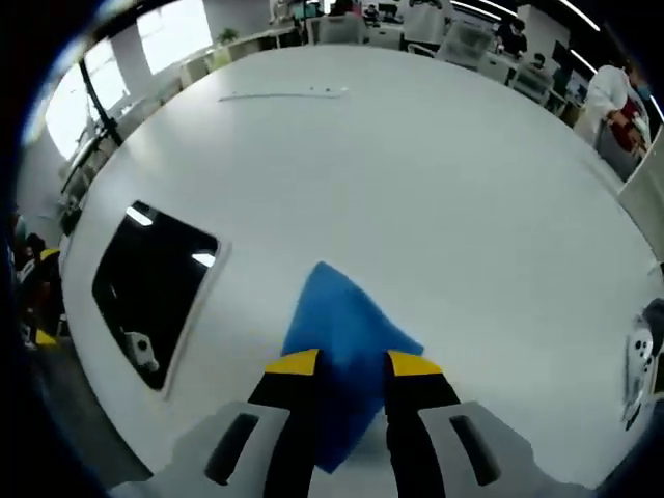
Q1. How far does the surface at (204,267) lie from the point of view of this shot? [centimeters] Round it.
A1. 16 centimeters.

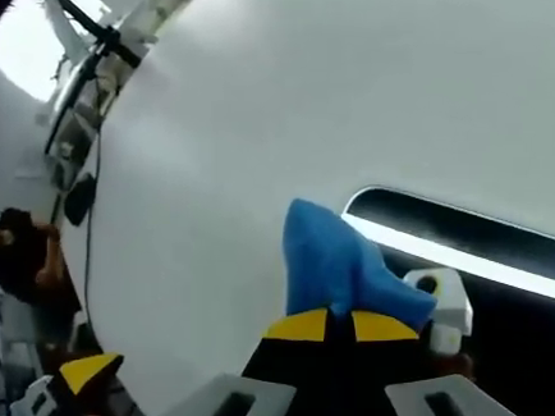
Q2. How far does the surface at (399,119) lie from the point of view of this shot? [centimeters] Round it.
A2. 15 centimeters.

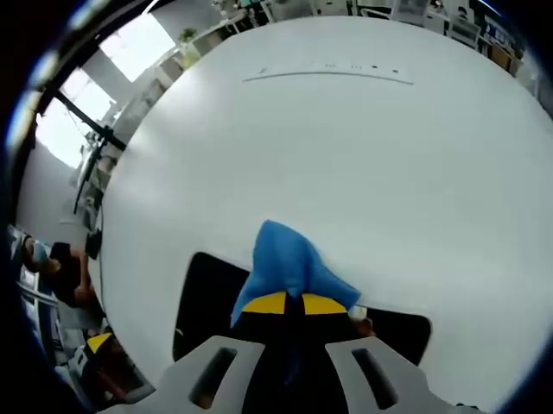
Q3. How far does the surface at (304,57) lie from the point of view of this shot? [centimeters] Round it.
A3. 26 centimeters.

